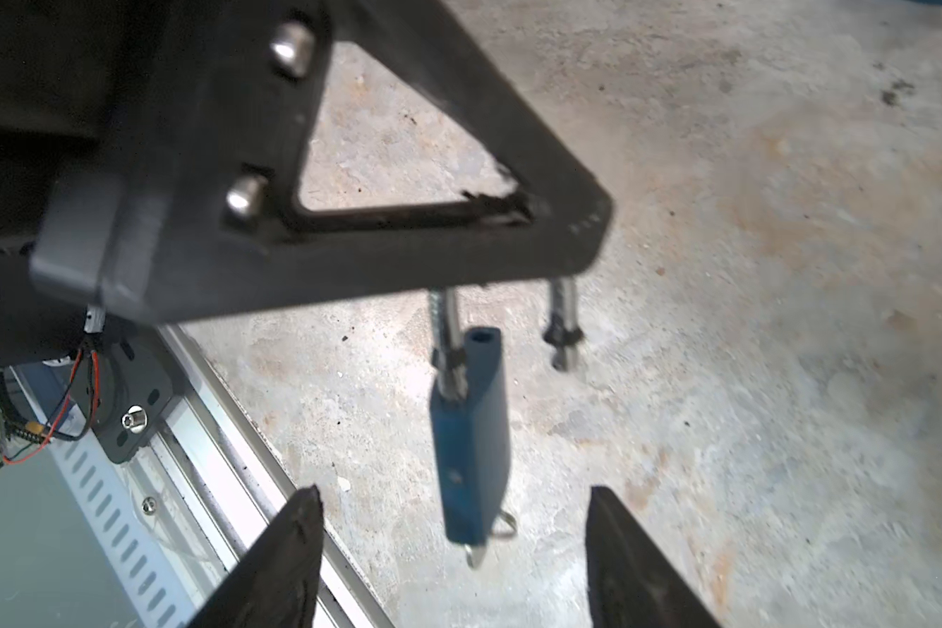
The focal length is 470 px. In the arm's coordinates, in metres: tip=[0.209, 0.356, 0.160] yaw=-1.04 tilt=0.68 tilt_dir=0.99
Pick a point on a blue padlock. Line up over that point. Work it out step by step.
Blue padlock: pixel (471, 434)
Spot straight below the gripper: (457, 493)
Offset right in the picture: about 0.004 m
Offset up in the picture: about 0.014 m
Picture right, in the arm's axes = (cos(yaw), sin(yaw)) = (cos(-1.04), sin(-1.04)) = (0.506, -0.862)
Picture up, in the arm's axes = (-sin(yaw), cos(yaw)) = (0.862, 0.506)
Move = offset right * picture right + offset up * picture up = 0.004 * (0.506, -0.862) + 0.014 * (0.862, 0.506) = (0.014, 0.004) m
Goal = tip + move = (0.209, 0.356) + (0.014, 0.004) = (0.223, 0.360) m
Distance to move = sqrt(0.014^2 + 0.004^2) = 0.015 m
Already lined up (within 0.02 m)? 0.015 < 0.02, so yes
